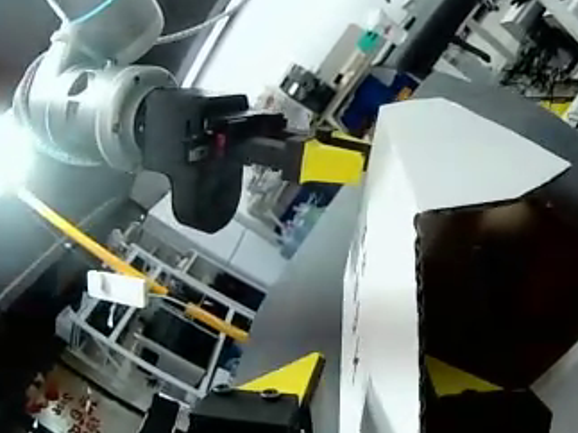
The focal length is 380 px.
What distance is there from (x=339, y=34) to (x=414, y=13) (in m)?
3.192

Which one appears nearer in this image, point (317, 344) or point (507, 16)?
point (317, 344)

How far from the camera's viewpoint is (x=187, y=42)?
14.472ft

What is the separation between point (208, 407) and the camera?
8.0 centimetres

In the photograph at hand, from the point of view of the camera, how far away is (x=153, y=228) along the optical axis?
426.0 centimetres

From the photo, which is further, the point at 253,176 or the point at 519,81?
the point at 253,176

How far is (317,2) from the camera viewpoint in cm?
425.7

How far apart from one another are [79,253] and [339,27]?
429.9cm

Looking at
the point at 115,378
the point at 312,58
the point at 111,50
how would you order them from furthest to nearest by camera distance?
1. the point at 312,58
2. the point at 115,378
3. the point at 111,50

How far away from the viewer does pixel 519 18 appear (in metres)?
1.459

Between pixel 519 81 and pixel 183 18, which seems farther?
pixel 183 18

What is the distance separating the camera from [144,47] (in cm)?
38.8

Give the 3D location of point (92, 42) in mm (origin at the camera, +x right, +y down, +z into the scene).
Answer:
(-221, -181, 337)

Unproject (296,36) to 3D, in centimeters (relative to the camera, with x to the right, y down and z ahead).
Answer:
(0.5, -229.4, 448.0)

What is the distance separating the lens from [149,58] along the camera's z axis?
14.461ft

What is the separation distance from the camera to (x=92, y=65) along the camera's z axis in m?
0.345

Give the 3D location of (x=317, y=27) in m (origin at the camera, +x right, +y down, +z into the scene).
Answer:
(0.268, -2.394, 4.388)

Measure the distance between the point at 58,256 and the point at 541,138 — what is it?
15.858ft

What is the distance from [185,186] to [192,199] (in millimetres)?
11

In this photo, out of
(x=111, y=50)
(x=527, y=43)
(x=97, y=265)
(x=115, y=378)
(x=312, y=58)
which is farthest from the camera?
(x=312, y=58)

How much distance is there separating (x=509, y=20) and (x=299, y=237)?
2.929 meters

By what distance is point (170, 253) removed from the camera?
4.256m

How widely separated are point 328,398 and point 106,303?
3382 mm
